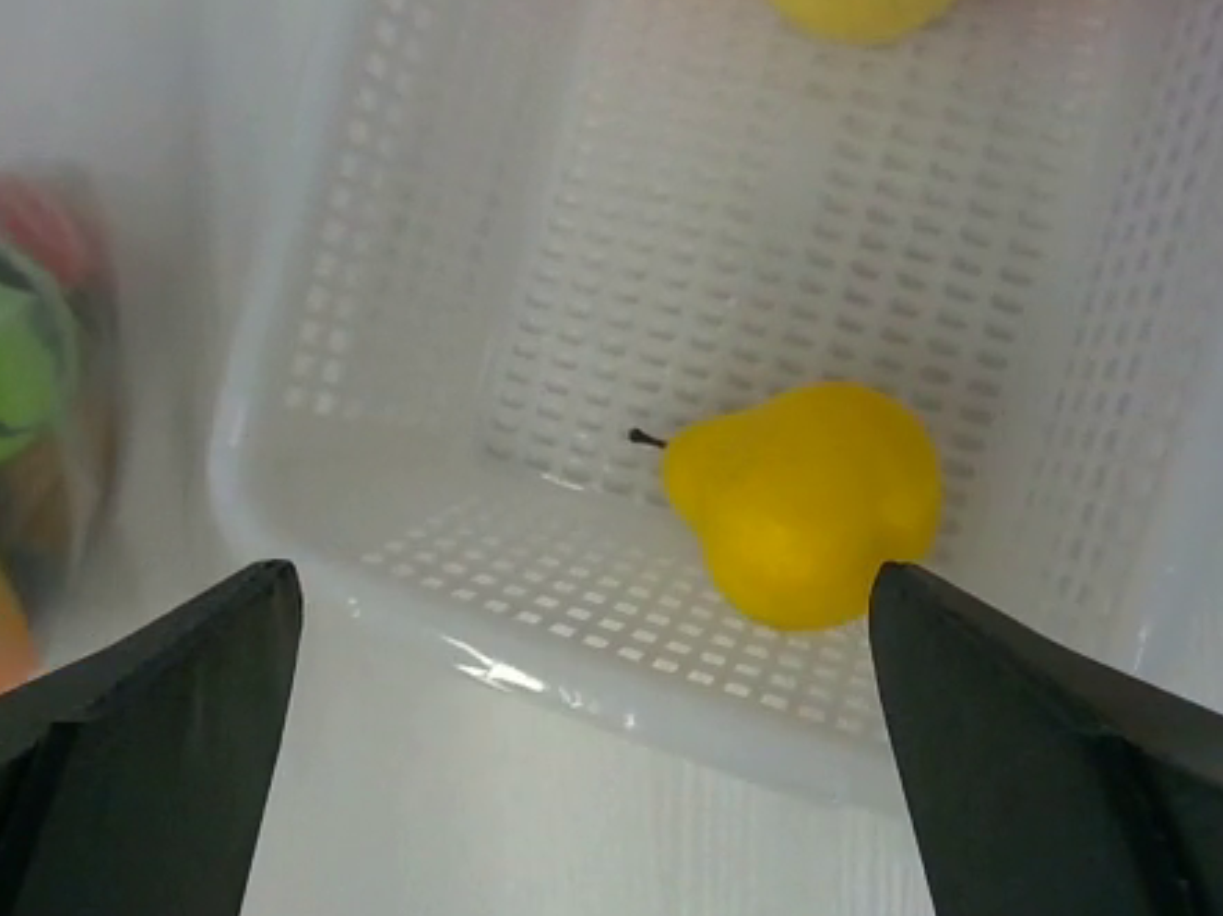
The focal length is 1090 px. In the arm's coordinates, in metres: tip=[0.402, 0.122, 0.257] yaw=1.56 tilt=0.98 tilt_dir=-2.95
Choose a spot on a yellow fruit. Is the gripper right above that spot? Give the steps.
Yellow fruit: pixel (803, 499)
Going straight down, the gripper lands at: (757, 562)
Offset right in the picture ≈ 0.014 m
Offset up in the picture ≈ 0.018 m
Picture right, in the arm's axes = (cos(yaw), sin(yaw)) = (cos(1.56), sin(1.56)) = (0.011, 1.000)
Picture up, in the arm's axes = (-sin(yaw), cos(yaw)) = (-1.000, 0.011)
Move = offset right × picture right + offset up × picture up = 0.014 × (0.011, 1.000) + 0.018 × (-1.000, 0.011) = (-0.018, 0.014) m
New position = tip + move = (0.402, 0.122) + (-0.018, 0.014) = (0.384, 0.136) m
Length of the move = √((-0.018)² + 0.014²) = 0.023 m
Lined up (within 0.02 m)? 0.023 ≥ 0.02, so no
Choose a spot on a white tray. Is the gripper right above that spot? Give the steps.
White tray: pixel (419, 189)
Going straight down, the gripper lands at: (757, 562)
Offset right in the picture ≈ -0.112 m
Offset up in the picture ≈ 0.125 m
Picture right, in the arm's axes = (cos(yaw), sin(yaw)) = (cos(1.56), sin(1.56)) = (0.011, 1.000)
Picture up, in the arm's axes = (-sin(yaw), cos(yaw)) = (-1.000, 0.011)
Move = offset right × picture right + offset up × picture up = -0.112 × (0.011, 1.000) + 0.125 × (-1.000, 0.011) = (-0.126, -0.111) m
New position = tip + move = (0.402, 0.122) + (-0.126, -0.111) = (0.276, 0.011) m
Length of the move = √((-0.126)² + (-0.111)²) = 0.168 m
Lined up (within 0.02 m)? 0.168 ≥ 0.02, so no
